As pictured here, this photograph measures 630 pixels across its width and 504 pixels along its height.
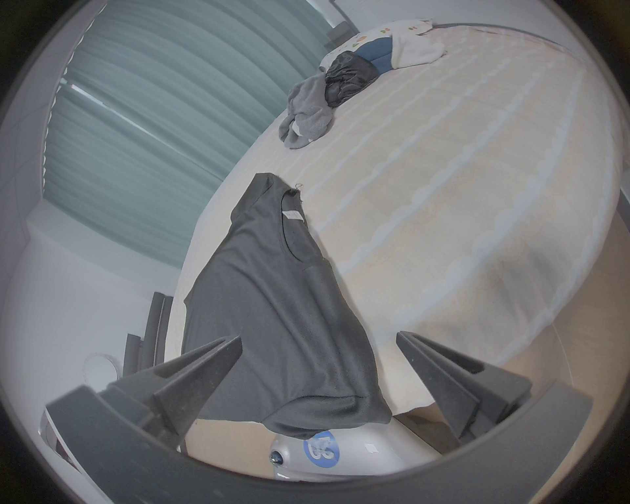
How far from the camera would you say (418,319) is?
0.115 metres

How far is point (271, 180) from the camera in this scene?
15.52 inches

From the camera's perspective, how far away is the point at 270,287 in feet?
0.796

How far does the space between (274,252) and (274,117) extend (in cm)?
153.0

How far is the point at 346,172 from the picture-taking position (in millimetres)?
239

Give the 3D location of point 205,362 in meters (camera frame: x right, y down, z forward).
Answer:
(-0.047, 0.047, 0.057)

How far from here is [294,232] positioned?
25.1 cm

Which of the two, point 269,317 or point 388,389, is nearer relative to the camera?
point 388,389

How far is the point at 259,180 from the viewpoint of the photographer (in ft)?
1.406

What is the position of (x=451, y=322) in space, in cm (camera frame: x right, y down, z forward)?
(10.0, 5.1, 9.8)

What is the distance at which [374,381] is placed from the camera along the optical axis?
0.113 m

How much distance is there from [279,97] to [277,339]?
1.695 metres

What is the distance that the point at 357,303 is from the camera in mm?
155

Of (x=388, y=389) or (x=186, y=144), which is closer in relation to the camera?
(x=388, y=389)

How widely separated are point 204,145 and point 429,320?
1858mm

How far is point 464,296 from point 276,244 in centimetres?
24.9

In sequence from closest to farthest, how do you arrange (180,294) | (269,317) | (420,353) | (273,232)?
1. (420,353)
2. (269,317)
3. (273,232)
4. (180,294)

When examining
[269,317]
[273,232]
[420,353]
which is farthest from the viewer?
[273,232]

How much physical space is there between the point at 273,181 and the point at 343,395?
39.8 centimetres

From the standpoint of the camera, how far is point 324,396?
0.424ft

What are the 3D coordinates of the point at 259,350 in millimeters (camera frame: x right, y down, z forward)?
(-75, 134, 207)

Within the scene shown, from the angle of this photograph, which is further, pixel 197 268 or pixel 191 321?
pixel 197 268

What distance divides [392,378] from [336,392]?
0.051 meters
